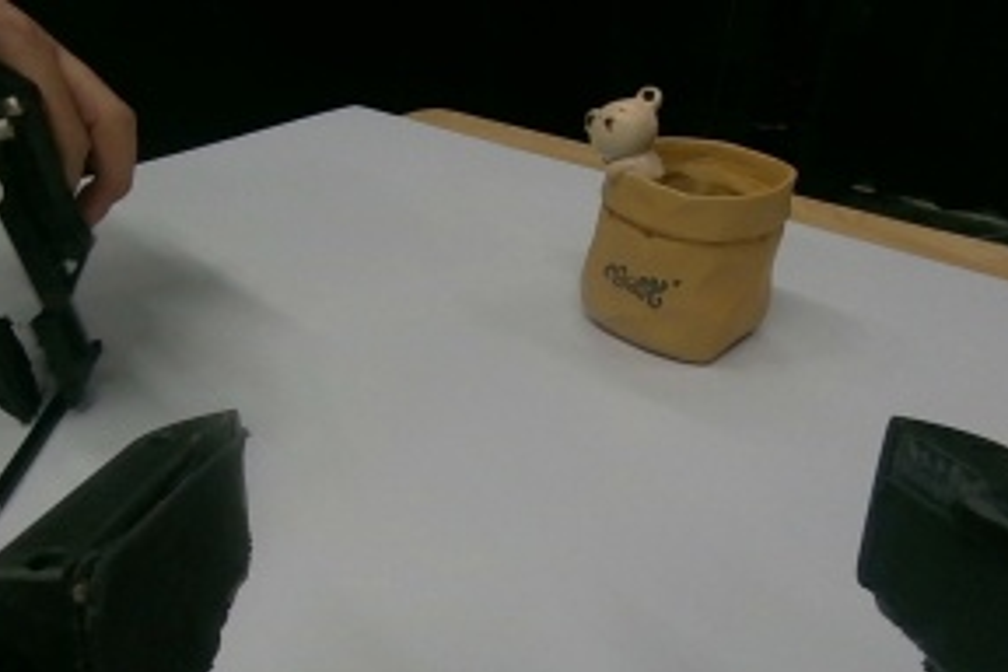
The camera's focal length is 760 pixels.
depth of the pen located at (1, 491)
Approximately 27.7 cm.

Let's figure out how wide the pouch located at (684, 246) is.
Looks like 7.5 cm.

